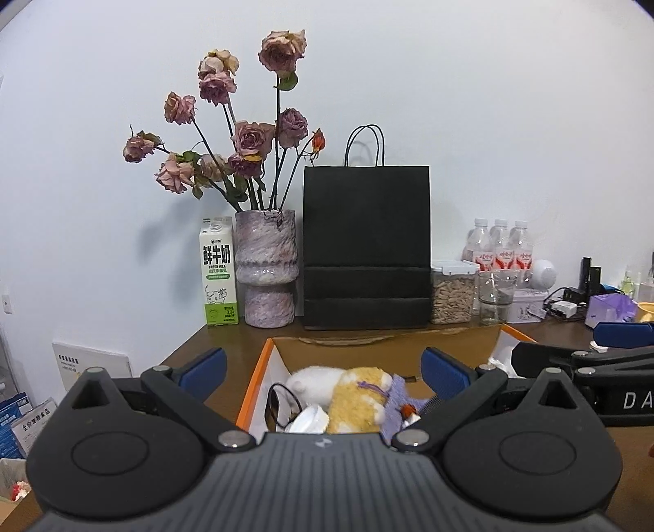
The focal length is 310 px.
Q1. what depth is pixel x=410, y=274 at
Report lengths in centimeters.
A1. 58 centimeters, roughly.

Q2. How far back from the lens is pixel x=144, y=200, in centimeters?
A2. Close to 69 centimeters.

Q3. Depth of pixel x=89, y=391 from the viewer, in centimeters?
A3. 7 centimeters or so.

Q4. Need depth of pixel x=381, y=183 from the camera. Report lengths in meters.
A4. The camera is 0.56 meters from pixel x=381, y=183.

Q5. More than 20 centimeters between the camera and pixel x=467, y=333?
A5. Yes.

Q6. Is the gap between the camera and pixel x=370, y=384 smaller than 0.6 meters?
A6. Yes.

